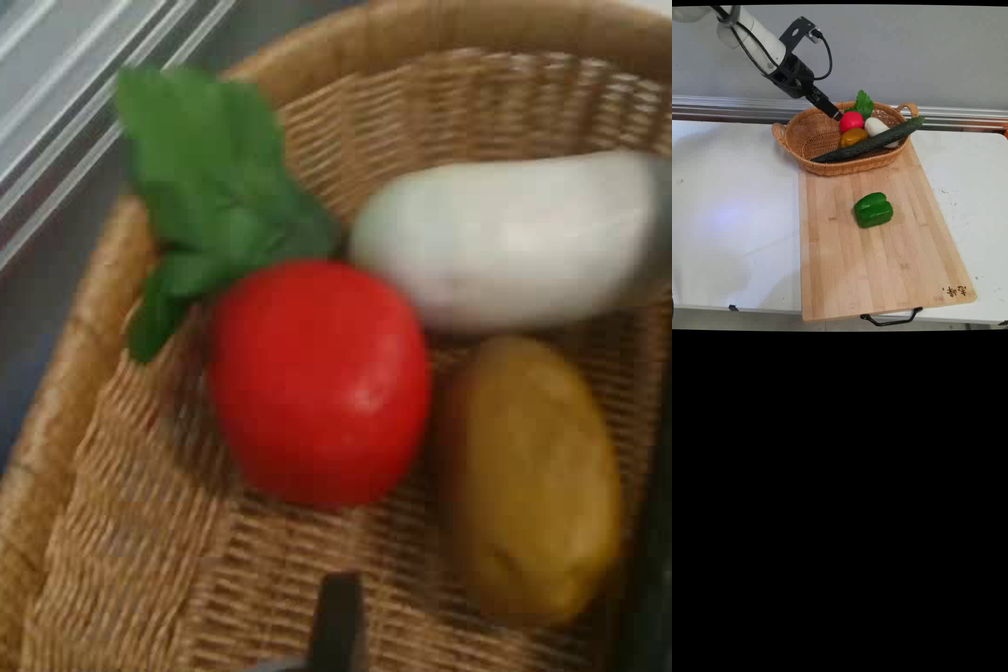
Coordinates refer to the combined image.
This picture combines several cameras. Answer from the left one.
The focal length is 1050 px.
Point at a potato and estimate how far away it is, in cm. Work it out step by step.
Location: (530, 479)
Endpoints: (508, 336), (552, 625)
Size in pixels = √((552 - 508)² + (625 - 336)²) = 292 px
Actual size ≈ 8.9 cm
Depth = focal length · actual size / size in pixels = 1050 · 8.9 / 292 = 32.0 cm
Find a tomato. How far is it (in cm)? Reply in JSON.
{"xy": [320, 384], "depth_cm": 29.9}
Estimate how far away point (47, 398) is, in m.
0.290
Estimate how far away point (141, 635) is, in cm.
32.9
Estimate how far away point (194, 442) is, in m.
0.352
